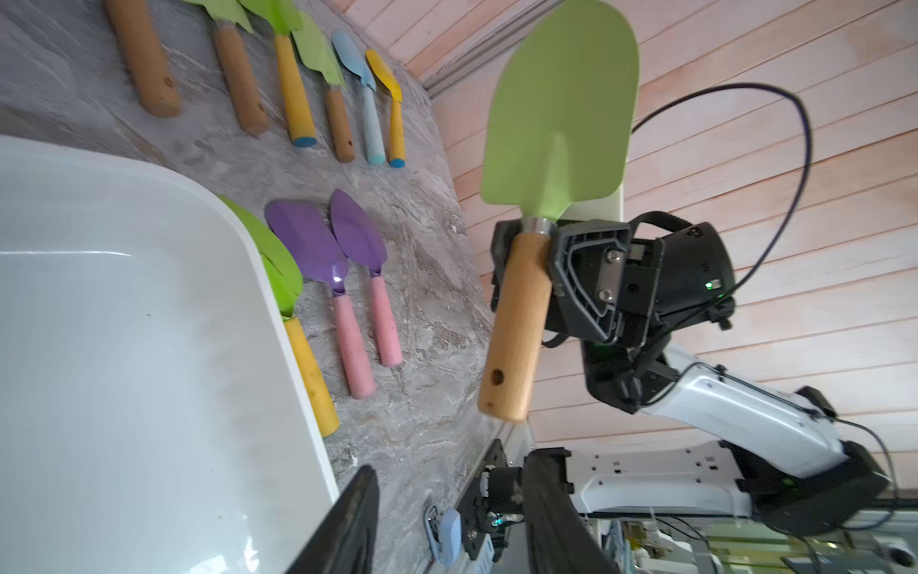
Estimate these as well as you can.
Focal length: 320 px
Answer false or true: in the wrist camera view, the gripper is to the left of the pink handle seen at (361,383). false
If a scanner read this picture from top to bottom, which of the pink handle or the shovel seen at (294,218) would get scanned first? the shovel
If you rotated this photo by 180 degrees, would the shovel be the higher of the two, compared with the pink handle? no
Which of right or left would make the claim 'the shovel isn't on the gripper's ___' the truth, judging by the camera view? right
